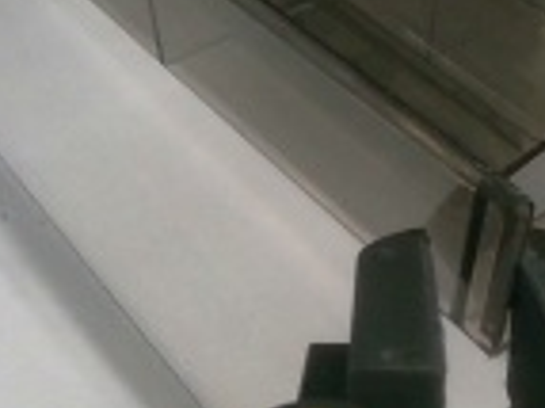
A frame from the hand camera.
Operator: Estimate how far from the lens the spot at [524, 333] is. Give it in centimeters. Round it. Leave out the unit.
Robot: 9
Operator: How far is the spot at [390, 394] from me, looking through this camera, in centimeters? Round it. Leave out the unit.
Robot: 7
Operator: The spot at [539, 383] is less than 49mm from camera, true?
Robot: No.
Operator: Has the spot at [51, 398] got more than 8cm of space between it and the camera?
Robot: Yes.
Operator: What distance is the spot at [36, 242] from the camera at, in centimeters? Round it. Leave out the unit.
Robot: 22
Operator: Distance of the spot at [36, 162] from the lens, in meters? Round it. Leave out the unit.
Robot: 0.24
